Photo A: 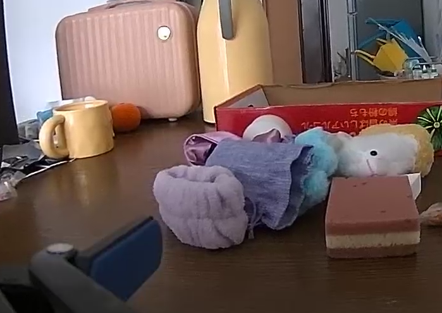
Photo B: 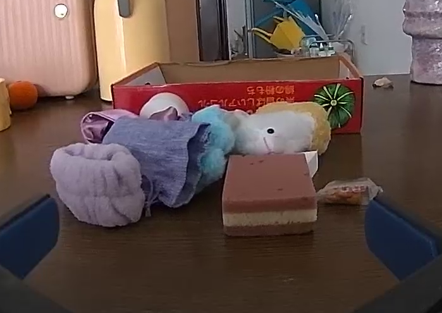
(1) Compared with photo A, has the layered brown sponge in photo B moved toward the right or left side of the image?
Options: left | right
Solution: left
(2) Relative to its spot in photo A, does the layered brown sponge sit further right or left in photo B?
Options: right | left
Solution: left
